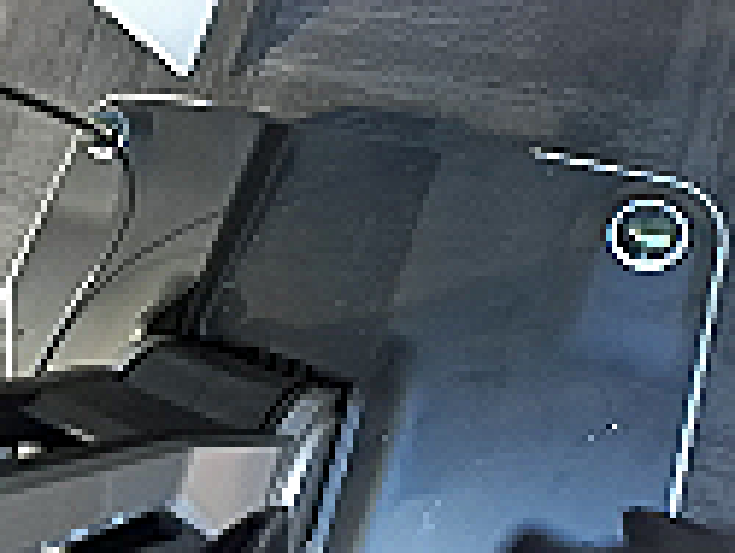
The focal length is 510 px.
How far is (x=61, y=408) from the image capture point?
0.294 m

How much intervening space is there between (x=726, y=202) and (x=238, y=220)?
1.948ft

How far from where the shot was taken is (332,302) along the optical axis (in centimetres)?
48.8

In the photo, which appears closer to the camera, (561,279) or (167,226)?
(561,279)

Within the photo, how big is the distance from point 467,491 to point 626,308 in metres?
0.186

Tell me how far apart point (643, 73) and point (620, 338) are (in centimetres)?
47.1

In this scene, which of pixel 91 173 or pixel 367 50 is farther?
pixel 367 50

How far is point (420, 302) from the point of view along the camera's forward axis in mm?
438

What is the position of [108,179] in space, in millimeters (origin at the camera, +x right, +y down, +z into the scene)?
(-283, -106, 561)

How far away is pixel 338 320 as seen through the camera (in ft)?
1.576

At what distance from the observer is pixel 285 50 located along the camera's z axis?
33.70 inches

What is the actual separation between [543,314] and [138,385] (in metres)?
0.318

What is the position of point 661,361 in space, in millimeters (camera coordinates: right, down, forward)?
(219, 64, 380)

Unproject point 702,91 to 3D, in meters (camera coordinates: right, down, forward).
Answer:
(0.435, -0.241, 0.664)

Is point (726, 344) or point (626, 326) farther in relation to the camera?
point (726, 344)

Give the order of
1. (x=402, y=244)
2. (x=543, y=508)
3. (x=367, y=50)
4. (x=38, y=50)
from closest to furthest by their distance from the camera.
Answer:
(x=543, y=508) < (x=402, y=244) < (x=367, y=50) < (x=38, y=50)

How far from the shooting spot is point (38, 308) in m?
0.541

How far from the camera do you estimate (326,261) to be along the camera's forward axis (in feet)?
1.656

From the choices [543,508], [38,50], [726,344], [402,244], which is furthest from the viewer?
[38,50]

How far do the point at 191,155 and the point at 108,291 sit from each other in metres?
0.163

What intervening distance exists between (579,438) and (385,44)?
2.153ft

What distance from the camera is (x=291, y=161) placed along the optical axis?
558 mm

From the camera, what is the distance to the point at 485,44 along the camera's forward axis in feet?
2.481
